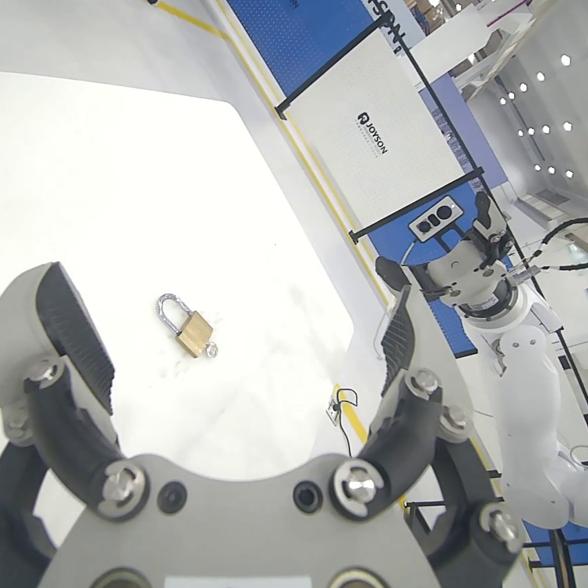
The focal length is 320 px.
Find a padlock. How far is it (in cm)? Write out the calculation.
Location: (193, 334)
Opposite edges: (160, 296), (214, 355)
Size in the image = √((214 - 160)² + (355 - 296)²) = 80 px
True size ≈ 9.6 cm
Depth = focal length × true size / size in the image = 320 × 9.6 / 80 = 38.4 cm
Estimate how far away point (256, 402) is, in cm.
41.4
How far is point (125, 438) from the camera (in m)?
0.274
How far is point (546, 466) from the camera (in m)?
0.405
